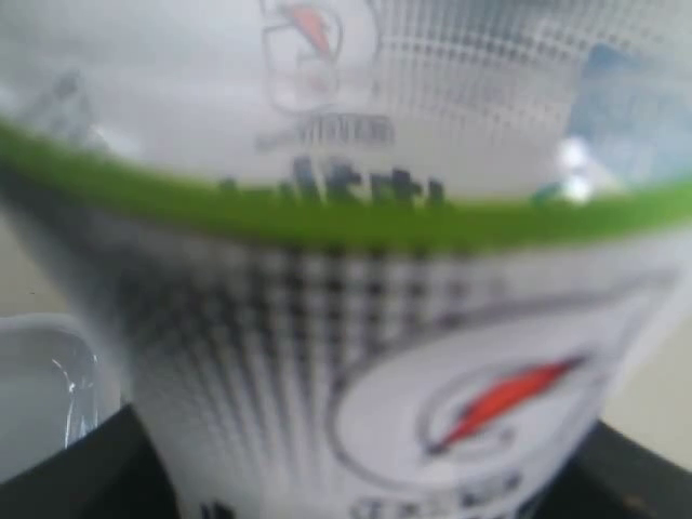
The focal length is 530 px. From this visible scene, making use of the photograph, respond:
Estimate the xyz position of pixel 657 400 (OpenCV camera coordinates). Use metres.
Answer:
(0.118, 0.060, 0.202)

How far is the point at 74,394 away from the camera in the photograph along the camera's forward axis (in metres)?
0.181

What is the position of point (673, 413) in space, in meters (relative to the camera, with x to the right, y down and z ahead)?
(0.121, 0.064, 0.198)

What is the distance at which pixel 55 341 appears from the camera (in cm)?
19.7

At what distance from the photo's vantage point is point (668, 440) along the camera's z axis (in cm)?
18.9

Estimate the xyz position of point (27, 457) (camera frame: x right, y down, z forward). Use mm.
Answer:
(-97, 67, 165)

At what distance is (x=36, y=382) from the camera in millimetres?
186

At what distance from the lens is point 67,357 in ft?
0.631

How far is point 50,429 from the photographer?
172 mm

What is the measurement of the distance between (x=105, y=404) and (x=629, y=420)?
183 millimetres

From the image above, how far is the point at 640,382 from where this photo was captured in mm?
208

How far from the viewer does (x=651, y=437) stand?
18.9cm

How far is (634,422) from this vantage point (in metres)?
0.194
